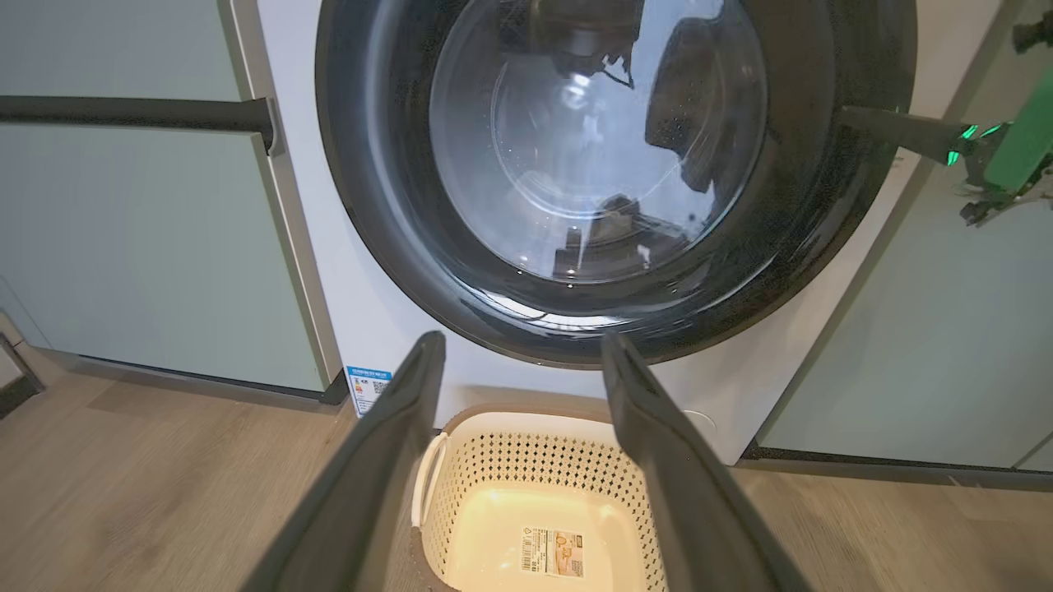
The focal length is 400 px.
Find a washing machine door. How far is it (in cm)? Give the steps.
Location: (370, 190)
Edges: (336, 184), (879, 184)
Apparent size = 879 − 336 = 543 px
Real size ≈ 48.0 cm
Distance = focal length × real size / apparent size = 400 × 48.0 / 543 = 35.4 cm
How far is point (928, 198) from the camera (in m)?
0.363
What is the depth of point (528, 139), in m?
0.396
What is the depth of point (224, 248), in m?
0.484
